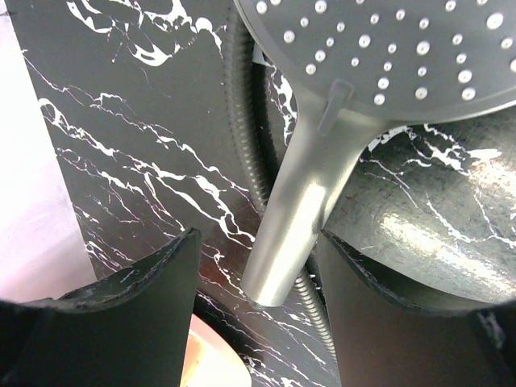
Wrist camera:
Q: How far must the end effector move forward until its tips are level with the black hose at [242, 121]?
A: 5.2 centimetres
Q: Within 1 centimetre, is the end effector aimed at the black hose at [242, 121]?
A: nope
